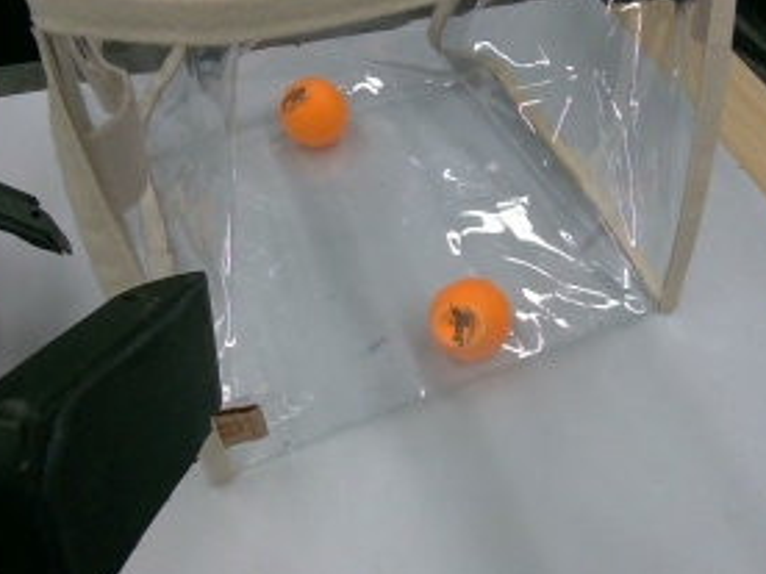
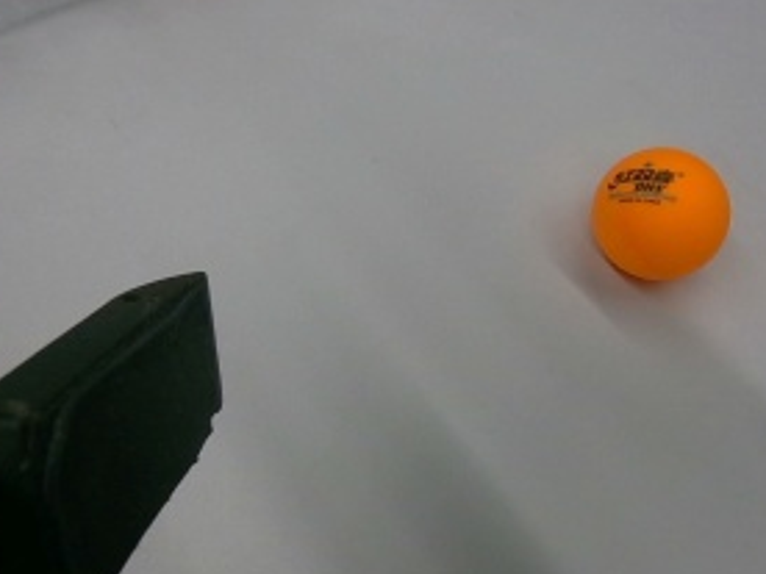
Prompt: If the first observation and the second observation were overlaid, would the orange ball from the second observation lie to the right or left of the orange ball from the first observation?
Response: right

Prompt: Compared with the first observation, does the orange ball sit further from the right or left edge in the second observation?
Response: left

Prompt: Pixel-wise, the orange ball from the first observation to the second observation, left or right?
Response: right

